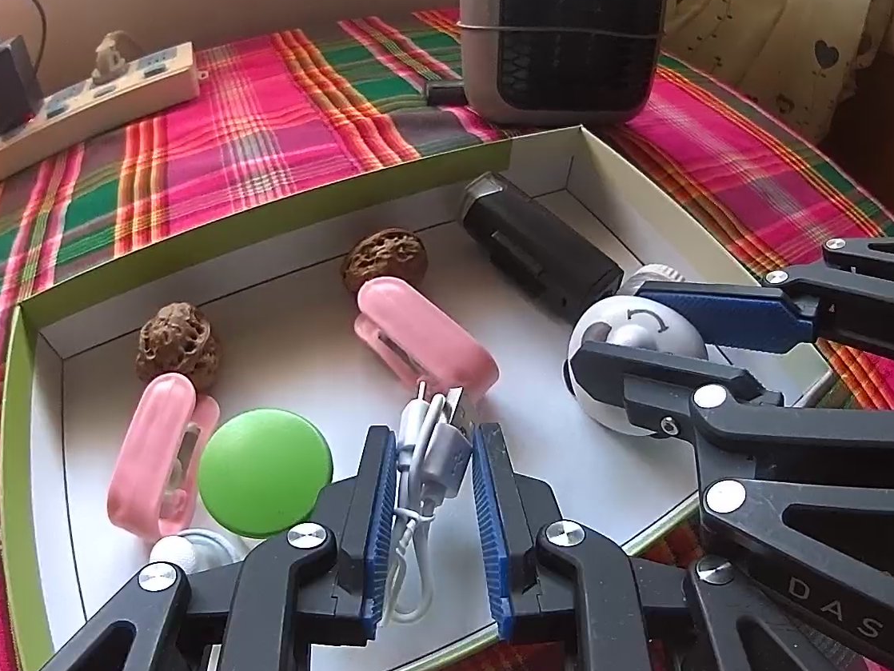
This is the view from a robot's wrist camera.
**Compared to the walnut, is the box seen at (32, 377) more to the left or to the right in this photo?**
left

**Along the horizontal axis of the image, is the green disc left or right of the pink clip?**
left

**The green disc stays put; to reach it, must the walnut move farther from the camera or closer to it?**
closer

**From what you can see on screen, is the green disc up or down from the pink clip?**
down

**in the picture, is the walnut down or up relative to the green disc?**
up

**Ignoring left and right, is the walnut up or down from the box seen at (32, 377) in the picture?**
up

